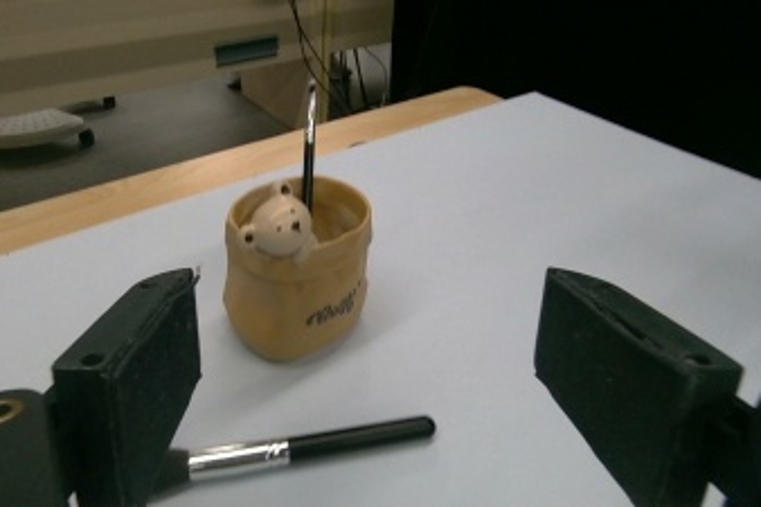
the cup at pixel (296, 280) grasp width (mm):
74
the brush at pixel (302, 447) distance from viewpoint (mm):
228
